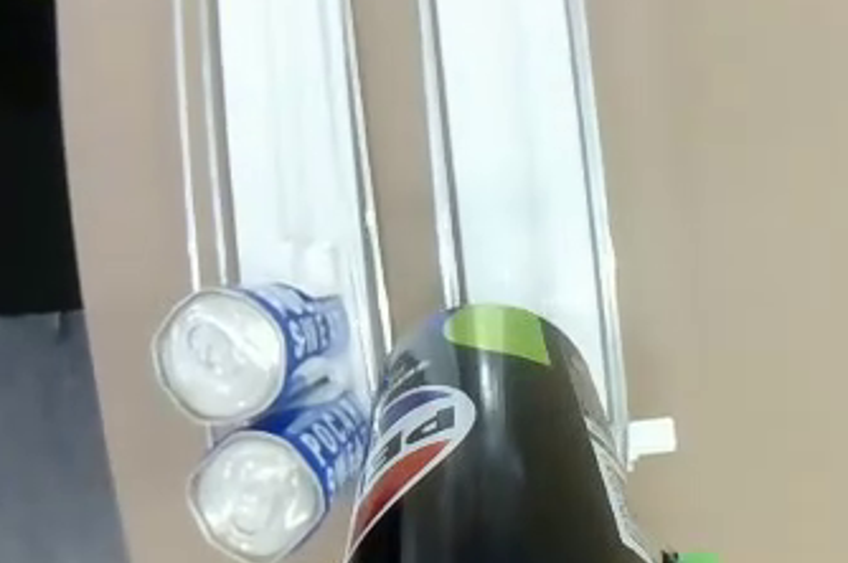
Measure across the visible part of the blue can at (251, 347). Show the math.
Actual span ≈ 4.7 cm
Opposite edges: (246, 288), (258, 415)
Apparent span = √((258 − 246)² + (415 − 288)²) = 128 px
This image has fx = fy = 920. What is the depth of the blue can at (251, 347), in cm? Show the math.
Depth = focal length × actual span ÷ apparent span = 920 × 4.7 ÷ 128 = 33.8 cm
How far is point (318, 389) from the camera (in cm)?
43.1
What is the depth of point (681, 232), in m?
0.46
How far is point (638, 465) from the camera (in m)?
0.47
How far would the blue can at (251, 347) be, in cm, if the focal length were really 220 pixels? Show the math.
Depth = focal length × actual span ÷ apparent span = 220 × 4.7 ÷ 128 = 8.1 cm
